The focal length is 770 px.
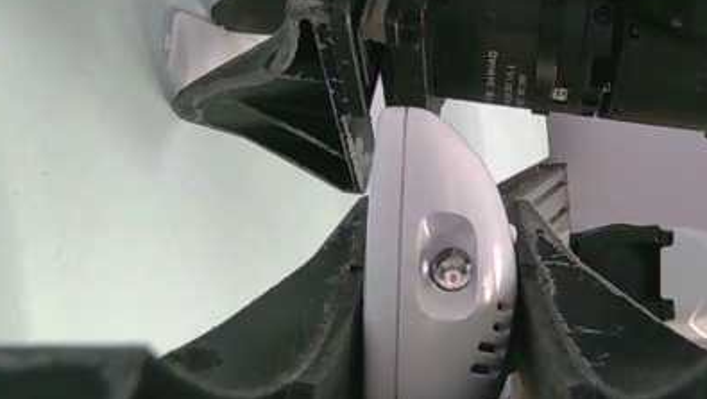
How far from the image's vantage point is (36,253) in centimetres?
25.2

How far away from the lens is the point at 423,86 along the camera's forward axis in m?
0.234

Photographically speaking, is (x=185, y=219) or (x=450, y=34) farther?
(x=185, y=219)

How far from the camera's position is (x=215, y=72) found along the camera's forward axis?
10.97 inches

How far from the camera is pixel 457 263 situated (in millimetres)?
98

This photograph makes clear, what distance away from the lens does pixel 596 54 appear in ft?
0.732

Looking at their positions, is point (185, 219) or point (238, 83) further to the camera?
point (185, 219)

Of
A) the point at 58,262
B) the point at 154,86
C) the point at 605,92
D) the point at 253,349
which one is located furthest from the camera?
the point at 154,86

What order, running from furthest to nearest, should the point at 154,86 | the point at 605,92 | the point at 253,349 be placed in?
the point at 154,86, the point at 605,92, the point at 253,349

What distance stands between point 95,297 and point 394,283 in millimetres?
199

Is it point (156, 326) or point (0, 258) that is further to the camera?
point (156, 326)

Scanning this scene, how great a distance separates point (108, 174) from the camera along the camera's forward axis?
27.6 cm

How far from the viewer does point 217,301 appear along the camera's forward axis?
32.6cm

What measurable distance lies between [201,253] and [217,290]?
18 mm

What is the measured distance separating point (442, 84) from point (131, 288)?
132mm

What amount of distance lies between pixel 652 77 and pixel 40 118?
0.621 feet

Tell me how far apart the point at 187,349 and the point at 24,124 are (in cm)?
18.5

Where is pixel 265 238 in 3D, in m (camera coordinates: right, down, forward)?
(-0.038, 0.017, 0.356)

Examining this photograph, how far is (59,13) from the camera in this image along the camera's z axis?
25.8 cm

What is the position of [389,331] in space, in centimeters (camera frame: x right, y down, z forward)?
(0.5, 1.6, 9.6)

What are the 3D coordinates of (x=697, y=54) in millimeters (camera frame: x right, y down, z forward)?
(100, -42, 210)

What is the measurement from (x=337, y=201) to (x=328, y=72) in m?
0.188

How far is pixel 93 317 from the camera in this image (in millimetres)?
272
